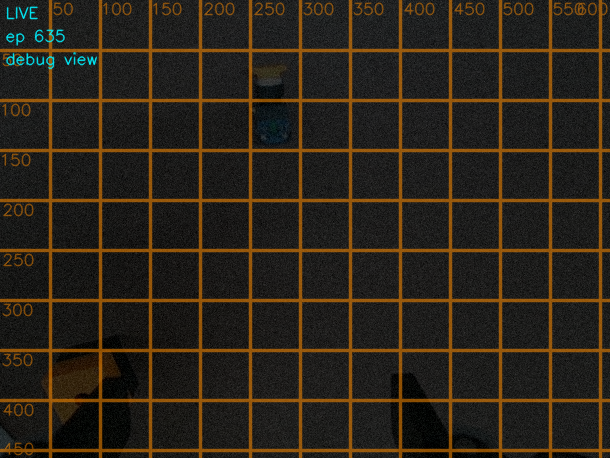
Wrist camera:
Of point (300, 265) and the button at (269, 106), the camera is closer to the button at (269, 106).
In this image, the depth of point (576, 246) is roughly 56.2 centimeters.
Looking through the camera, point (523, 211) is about 54.0 centimeters away.
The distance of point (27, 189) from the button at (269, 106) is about 28.4 centimeters.
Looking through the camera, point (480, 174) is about 51.9 centimeters away.
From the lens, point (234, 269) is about 53.2 centimeters away.
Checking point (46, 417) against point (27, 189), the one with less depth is point (27, 189).
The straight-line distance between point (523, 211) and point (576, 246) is 9.1 centimeters.
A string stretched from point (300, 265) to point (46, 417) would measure 39.9 centimeters.
